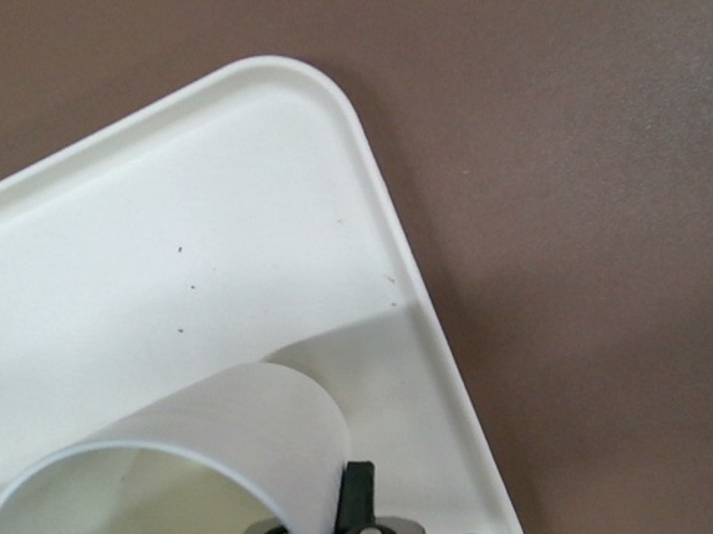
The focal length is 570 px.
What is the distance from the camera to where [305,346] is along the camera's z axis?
0.203 m

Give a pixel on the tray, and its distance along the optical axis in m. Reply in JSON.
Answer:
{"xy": [201, 224], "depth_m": 0.209}

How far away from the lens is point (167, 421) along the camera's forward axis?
12.6 centimetres

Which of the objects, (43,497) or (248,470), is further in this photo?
(43,497)

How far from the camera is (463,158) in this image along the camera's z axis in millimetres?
189

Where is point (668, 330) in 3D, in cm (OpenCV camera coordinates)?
(10.0, 2.0, 17.8)

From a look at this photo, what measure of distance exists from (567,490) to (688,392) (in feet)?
0.168

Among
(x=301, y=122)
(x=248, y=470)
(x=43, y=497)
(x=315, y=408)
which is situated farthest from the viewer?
(x=301, y=122)

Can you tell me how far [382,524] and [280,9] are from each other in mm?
168

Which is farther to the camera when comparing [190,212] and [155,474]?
[190,212]

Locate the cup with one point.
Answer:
(171,461)

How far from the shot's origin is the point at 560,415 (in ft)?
0.611

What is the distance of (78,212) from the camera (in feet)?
0.721

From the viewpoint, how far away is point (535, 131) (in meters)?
0.184

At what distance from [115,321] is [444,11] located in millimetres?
163

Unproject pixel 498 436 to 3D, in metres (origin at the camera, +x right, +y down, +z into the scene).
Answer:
(0.049, 0.058, 0.191)

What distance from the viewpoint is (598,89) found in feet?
0.587

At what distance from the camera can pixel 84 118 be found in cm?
21.9

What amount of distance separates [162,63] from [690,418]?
0.219 metres
